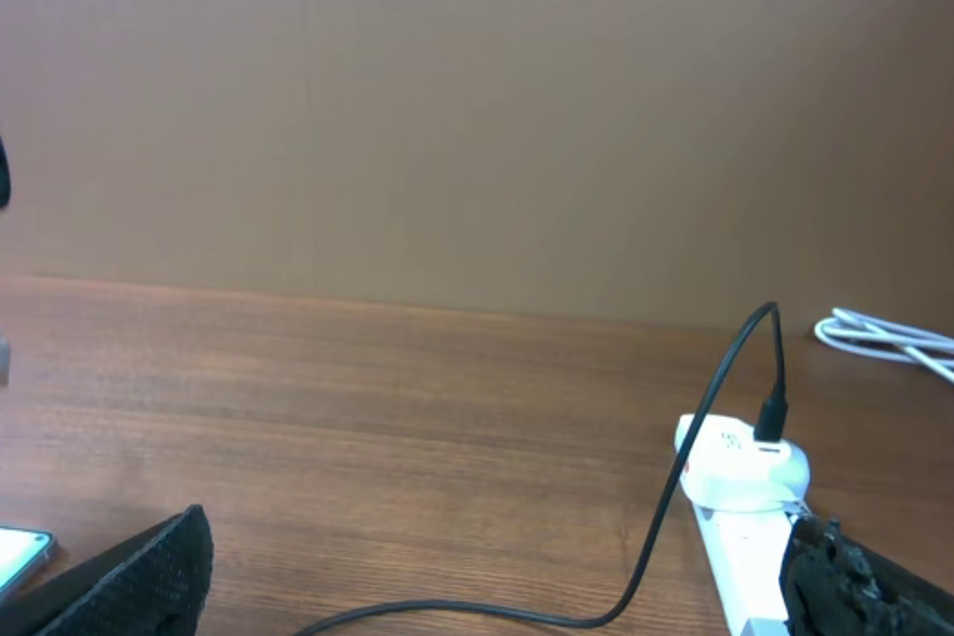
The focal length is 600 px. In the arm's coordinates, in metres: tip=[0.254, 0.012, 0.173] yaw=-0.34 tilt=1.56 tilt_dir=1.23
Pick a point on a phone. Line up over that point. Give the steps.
Phone: pixel (2, 556)
Where the gripper would land: below the picture
Error right in the picture ≈ -0.246 m
Error up in the picture ≈ 0.152 m
Picture right, in the arm's axes = (cos(yaw), sin(yaw)) = (cos(-0.34), sin(-0.34)) = (0.943, -0.333)
Picture up, in the arm's axes = (-sin(yaw), cos(yaw)) = (0.333, 0.943)
Move = error right × picture right + error up × picture up = -0.246 × (0.943, -0.333) + 0.152 × (0.333, 0.943) = (-0.181, 0.225) m
Goal = tip + move = (0.254, 0.012) + (-0.181, 0.225) = (0.073, 0.237) m
Distance to move = √((-0.181)² + 0.225²) = 0.289 m
Lined up before the move (within 0.02 m)? 0.289 ≥ 0.02, so no
